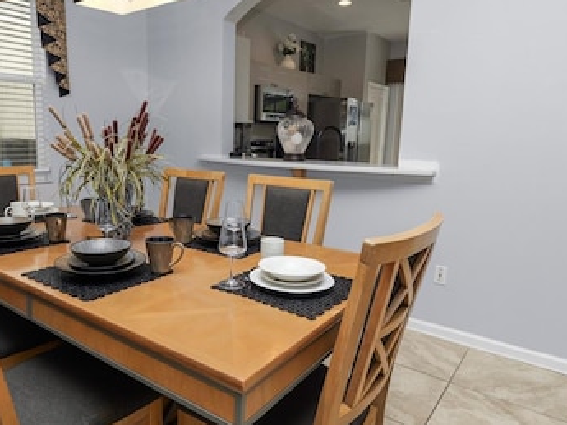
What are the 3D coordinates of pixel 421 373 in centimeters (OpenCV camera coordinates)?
(69, 84, 243)

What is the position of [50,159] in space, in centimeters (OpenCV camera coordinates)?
(-188, -42, 330)

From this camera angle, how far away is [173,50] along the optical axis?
375 cm

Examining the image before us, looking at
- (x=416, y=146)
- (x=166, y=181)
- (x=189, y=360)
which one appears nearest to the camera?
(x=189, y=360)

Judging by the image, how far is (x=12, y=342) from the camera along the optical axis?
1493 millimetres

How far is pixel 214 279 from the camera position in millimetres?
1410

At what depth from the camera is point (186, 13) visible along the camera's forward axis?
142 inches

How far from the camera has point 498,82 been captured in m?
2.53

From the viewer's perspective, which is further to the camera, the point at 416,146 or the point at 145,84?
the point at 145,84

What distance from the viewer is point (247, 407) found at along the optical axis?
90 cm

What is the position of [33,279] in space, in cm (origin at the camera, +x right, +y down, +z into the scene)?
(-78, 21, 128)

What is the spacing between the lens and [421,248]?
3.40 feet

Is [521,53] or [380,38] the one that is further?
[380,38]

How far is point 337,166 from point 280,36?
318 cm

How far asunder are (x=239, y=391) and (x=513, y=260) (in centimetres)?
220

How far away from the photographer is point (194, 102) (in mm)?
3673

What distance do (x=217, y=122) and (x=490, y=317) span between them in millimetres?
2328

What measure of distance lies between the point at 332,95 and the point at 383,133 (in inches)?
45.5

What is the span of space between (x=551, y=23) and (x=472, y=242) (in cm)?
117

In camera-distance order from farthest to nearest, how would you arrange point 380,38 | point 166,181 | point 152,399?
1. point 380,38
2. point 166,181
3. point 152,399

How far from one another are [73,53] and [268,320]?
316cm

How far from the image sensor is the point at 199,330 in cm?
104

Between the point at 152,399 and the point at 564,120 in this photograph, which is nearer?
the point at 152,399
